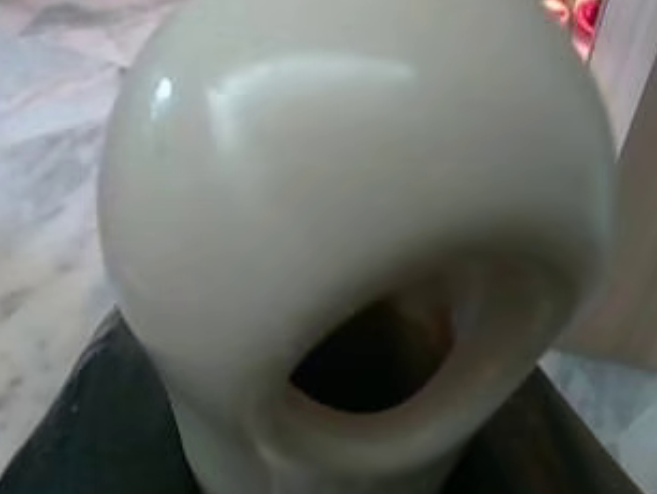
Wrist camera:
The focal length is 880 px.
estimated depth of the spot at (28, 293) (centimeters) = 110
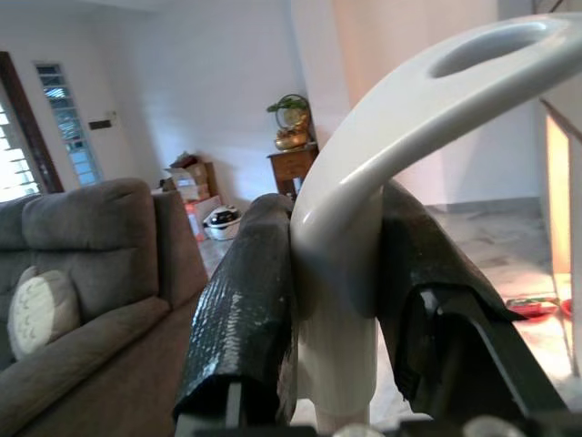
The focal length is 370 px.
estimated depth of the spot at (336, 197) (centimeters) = 6
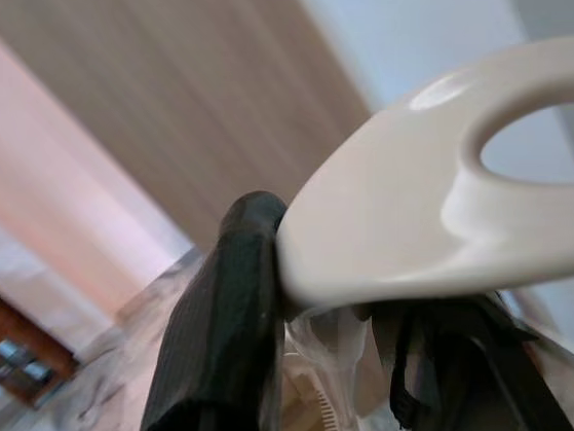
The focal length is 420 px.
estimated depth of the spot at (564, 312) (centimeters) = 76
